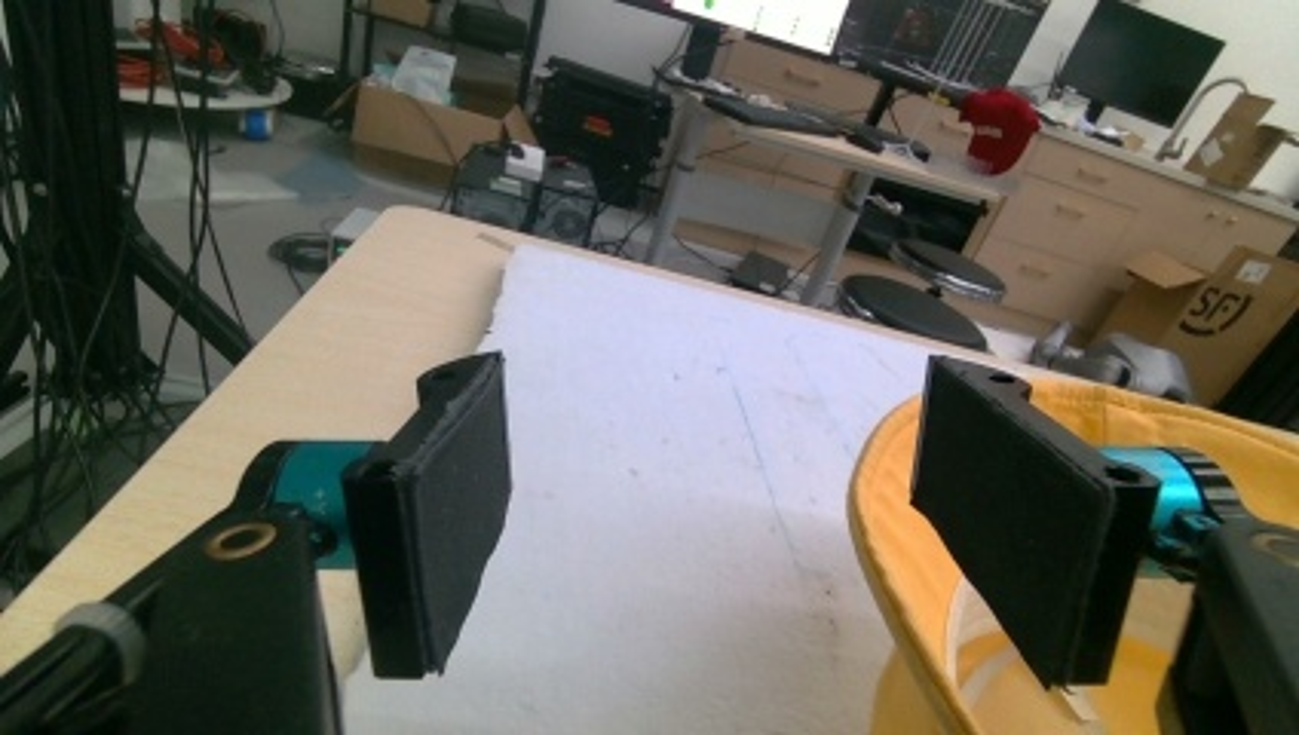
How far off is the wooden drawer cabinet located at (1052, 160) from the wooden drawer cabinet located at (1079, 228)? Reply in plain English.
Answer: Just about 36.0 centimetres.
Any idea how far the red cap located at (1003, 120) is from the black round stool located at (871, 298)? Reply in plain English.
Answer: Somewhere around 69.7 centimetres.
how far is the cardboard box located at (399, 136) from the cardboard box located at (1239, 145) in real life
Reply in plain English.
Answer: They're about 344.5 centimetres apart.
